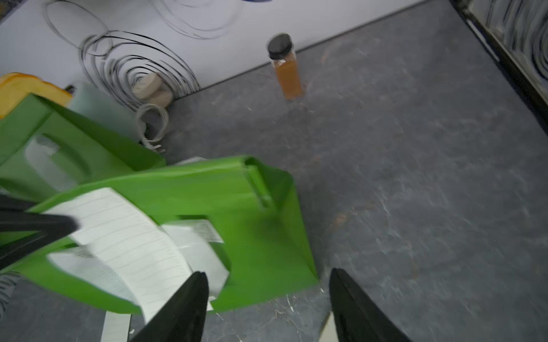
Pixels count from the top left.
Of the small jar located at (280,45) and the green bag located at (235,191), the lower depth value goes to the green bag.
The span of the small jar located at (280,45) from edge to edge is 4cm.
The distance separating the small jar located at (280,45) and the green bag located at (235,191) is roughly 29cm.
